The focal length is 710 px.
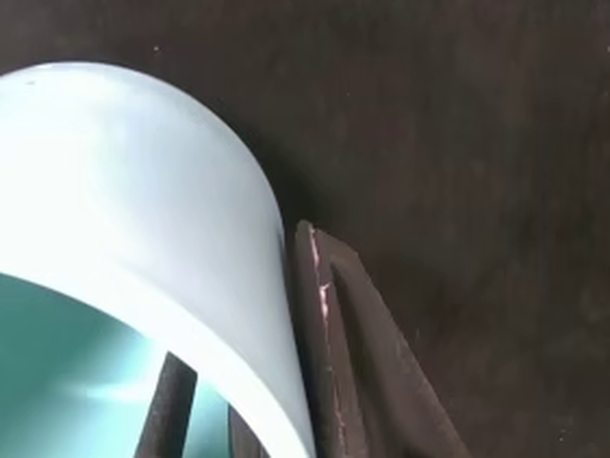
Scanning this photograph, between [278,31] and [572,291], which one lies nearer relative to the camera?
[278,31]

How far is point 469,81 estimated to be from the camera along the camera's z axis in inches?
6.02

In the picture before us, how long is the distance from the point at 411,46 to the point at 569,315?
76 millimetres

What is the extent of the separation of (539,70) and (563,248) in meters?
0.04

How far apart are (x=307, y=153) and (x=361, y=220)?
2.0 cm

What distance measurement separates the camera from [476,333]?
176mm

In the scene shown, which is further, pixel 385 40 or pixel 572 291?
pixel 572 291

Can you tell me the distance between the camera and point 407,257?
16.6 cm

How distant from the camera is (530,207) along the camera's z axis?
0.17 meters

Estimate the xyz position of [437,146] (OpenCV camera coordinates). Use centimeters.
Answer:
(2.8, -1.7, 15.7)

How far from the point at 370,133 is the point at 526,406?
8.4cm

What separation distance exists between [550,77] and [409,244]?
0.04 metres

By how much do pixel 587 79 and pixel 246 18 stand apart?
7.1 cm

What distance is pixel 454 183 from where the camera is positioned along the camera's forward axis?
161mm

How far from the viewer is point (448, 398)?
18.1 centimetres

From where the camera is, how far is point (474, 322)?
174 mm

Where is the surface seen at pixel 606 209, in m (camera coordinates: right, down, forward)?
(0.067, -0.004, 0.167)

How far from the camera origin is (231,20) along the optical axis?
0.469 ft

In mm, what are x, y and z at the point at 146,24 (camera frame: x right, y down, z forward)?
(-32, -41, 141)

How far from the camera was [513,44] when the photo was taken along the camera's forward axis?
15.1 cm
